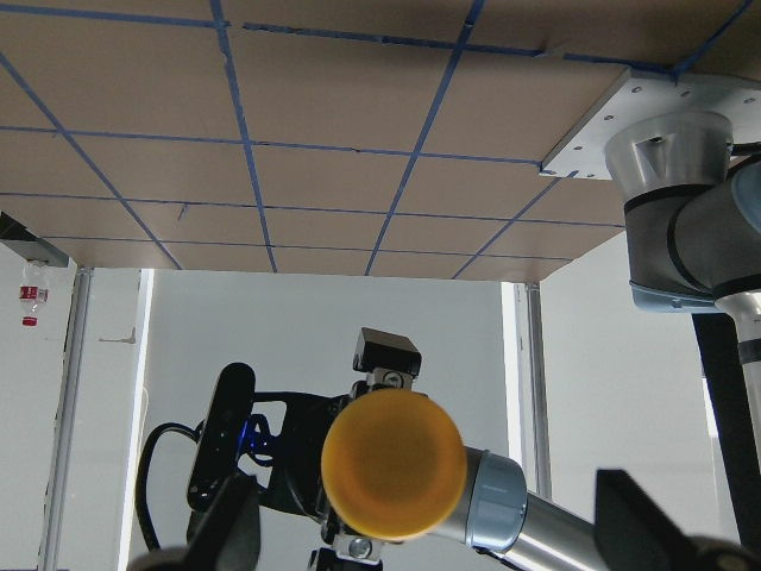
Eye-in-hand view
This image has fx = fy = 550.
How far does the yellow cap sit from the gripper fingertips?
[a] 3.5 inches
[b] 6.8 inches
[a]
